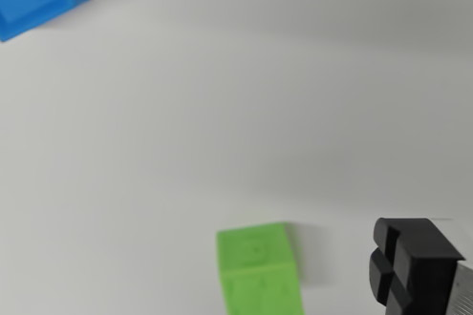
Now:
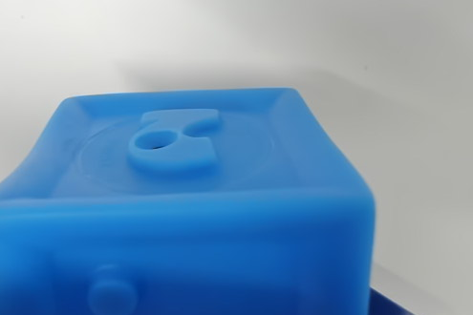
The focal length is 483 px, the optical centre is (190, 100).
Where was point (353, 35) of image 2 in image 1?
out of view
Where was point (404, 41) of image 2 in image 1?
out of view
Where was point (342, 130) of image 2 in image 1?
out of view
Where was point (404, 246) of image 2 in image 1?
out of view
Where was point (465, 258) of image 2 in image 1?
out of view
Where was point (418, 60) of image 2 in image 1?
out of view
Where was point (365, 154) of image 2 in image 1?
out of view
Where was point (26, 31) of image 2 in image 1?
out of view
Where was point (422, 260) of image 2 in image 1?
out of view
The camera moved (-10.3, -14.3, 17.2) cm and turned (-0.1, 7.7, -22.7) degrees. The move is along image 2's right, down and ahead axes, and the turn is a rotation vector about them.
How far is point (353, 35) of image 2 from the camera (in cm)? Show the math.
Match in image 1: out of view, so can't triangulate
Depth: about 14.0 cm
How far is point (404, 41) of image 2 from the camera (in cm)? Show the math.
Match in image 1: out of view, so can't triangulate
Depth: about 14.0 cm
